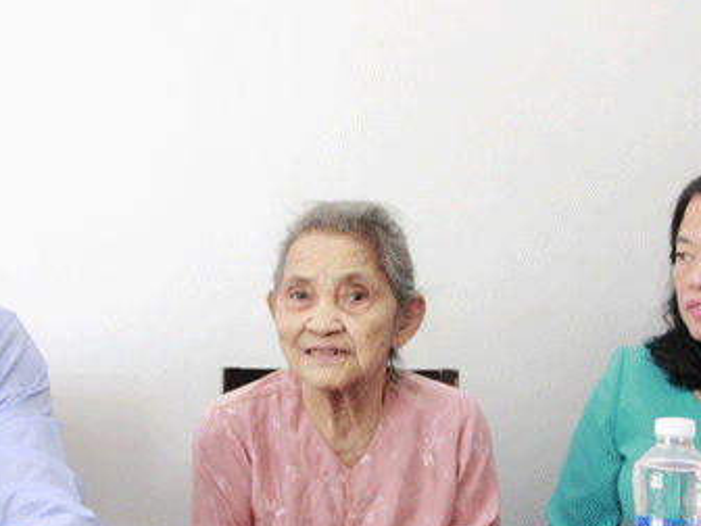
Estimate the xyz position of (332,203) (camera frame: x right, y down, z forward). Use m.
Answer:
(-0.03, -0.10, 1.82)

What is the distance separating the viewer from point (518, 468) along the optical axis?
2.25 metres

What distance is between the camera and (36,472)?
4.78ft

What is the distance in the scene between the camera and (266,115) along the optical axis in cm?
212

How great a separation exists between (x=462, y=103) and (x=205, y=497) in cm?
97

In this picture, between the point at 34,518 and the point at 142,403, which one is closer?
the point at 34,518

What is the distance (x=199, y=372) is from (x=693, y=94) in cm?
116

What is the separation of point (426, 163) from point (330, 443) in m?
0.67

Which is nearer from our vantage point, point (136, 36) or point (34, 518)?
point (34, 518)

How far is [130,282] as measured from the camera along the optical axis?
2.08 m

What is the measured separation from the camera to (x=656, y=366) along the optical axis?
6.51 feet

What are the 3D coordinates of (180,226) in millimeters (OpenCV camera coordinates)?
(-336, -72, 2097)

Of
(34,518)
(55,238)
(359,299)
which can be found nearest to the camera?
(34,518)

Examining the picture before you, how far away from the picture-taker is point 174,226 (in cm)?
209

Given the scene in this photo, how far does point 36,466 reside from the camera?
147cm

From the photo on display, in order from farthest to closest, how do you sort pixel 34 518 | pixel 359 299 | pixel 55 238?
pixel 55 238
pixel 359 299
pixel 34 518

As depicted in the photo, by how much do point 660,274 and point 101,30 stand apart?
124 cm

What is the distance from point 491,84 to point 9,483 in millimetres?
1260

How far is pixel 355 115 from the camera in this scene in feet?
7.07

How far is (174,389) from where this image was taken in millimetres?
2112

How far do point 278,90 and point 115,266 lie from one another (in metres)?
0.47

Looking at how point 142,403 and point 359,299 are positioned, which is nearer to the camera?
point 359,299

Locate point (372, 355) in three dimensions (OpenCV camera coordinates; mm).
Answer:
(35, 150, 1730)
